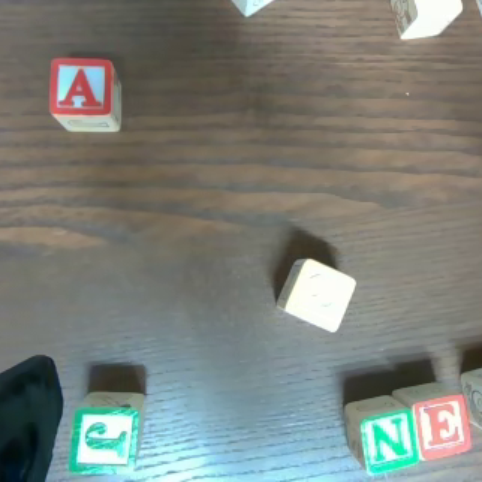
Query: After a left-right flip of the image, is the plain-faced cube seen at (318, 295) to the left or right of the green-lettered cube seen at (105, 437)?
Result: Left.
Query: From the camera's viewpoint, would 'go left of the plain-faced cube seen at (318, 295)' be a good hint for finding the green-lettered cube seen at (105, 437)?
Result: Yes.
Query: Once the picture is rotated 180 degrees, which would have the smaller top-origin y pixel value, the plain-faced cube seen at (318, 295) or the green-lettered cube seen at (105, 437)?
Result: The green-lettered cube.
